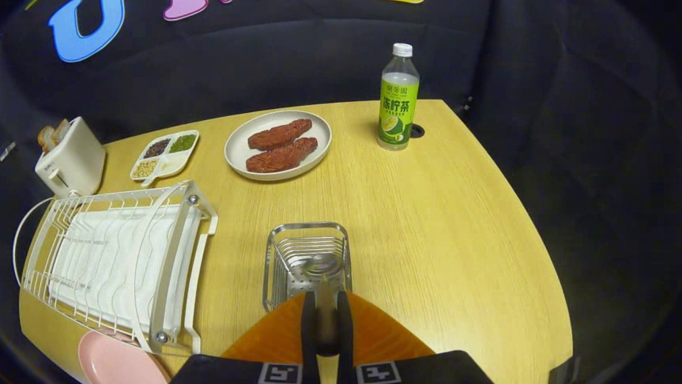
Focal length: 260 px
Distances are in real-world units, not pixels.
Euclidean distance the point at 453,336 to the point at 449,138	0.433 m.
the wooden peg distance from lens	Can't see any wooden peg.
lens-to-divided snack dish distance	0.468 m.
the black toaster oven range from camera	Black toaster oven not visible.
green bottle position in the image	398,99
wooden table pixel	449,229
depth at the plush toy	Not in this picture.
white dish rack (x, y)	116,261
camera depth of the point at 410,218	0.366 m.
